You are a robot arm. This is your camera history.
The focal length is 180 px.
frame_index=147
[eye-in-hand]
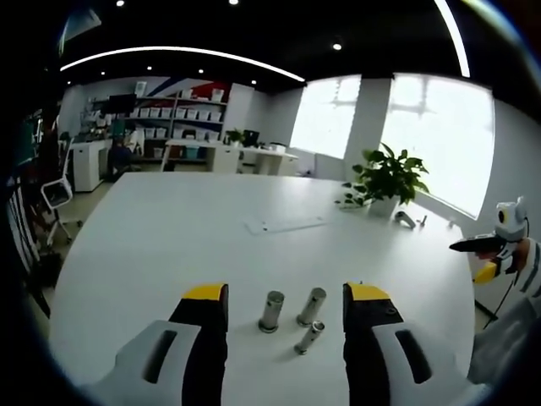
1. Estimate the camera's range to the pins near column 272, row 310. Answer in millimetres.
Looks like 176 mm.
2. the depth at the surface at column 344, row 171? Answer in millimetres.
Depth: 1829 mm.
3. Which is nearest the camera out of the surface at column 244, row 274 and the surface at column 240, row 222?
Pretty sure it's the surface at column 244, row 274.
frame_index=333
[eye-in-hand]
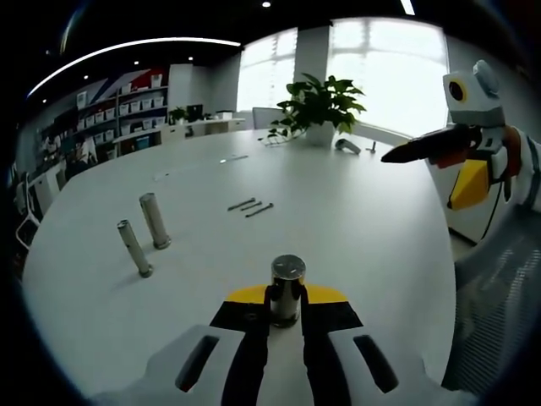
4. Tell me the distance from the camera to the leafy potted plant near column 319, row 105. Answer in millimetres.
Maybe 696 mm.
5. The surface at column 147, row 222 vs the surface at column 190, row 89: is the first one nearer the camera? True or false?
True
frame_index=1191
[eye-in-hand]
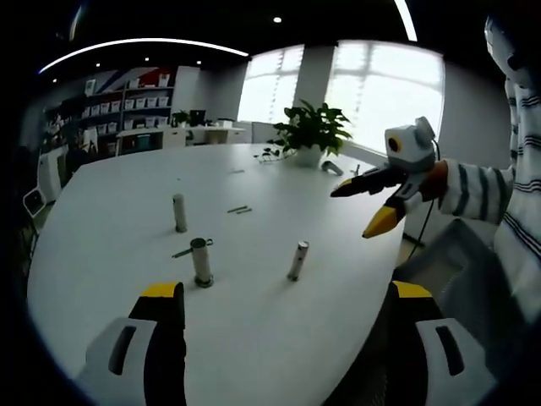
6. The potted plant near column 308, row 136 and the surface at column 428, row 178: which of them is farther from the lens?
The potted plant near column 308, row 136 is further.
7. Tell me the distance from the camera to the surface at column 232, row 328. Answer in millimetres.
I'd estimate 155 mm.
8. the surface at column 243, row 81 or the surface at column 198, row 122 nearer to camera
The surface at column 198, row 122 sits closer.
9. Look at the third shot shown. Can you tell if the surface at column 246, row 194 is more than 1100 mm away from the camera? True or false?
False
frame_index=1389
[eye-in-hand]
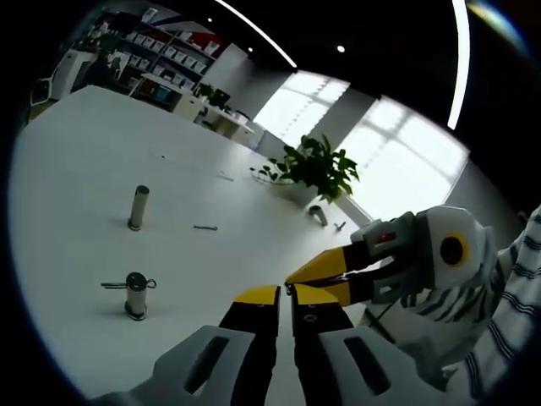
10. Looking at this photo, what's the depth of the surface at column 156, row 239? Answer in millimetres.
That's 209 mm.
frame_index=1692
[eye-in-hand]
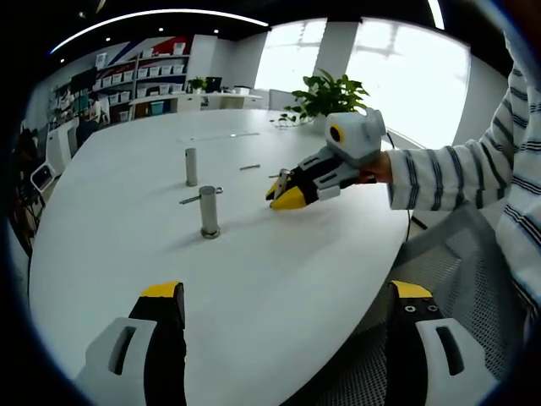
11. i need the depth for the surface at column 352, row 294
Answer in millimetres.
Roughly 184 mm from the viewpoint.
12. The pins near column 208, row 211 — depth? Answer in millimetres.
Close to 190 mm.
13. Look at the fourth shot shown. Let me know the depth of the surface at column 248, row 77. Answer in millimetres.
I'd say 4585 mm.
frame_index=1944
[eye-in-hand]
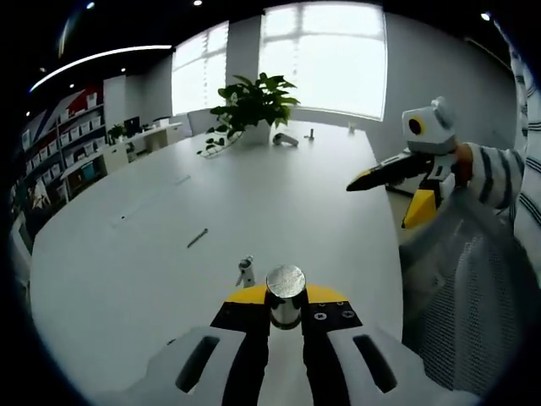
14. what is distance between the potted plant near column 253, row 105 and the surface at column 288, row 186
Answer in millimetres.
Around 491 mm, point to point.
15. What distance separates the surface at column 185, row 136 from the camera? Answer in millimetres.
The camera is 2753 mm from the surface at column 185, row 136.
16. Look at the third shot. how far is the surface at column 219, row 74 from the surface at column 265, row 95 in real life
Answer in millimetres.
I get 2570 mm.
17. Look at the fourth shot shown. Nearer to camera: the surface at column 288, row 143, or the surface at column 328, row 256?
The surface at column 328, row 256 is nearer.
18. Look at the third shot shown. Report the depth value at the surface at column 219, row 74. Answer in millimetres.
4277 mm, roughly.
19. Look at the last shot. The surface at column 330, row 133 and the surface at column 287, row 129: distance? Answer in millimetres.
~311 mm
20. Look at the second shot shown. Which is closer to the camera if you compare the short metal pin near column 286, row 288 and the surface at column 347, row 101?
The nearer one is the short metal pin near column 286, row 288.
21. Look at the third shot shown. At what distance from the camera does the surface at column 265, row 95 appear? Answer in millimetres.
3326 mm or so.
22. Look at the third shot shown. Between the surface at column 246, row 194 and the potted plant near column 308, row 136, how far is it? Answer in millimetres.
~552 mm
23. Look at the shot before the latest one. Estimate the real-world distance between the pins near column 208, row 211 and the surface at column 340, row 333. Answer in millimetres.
roughly 196 mm
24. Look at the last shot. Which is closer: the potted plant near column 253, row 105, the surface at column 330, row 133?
It's the potted plant near column 253, row 105.
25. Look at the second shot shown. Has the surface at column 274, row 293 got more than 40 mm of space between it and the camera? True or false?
True
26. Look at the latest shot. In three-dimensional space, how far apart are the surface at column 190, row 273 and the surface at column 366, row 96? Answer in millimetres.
2439 mm
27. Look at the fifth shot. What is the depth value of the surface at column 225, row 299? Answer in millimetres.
Maybe 154 mm.
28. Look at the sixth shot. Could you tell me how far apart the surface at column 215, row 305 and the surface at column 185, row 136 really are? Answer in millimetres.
It comes to 3377 mm.
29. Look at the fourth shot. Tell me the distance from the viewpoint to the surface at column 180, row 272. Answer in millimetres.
Depth: 200 mm.
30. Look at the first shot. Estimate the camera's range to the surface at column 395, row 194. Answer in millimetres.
I'd estimate 699 mm.
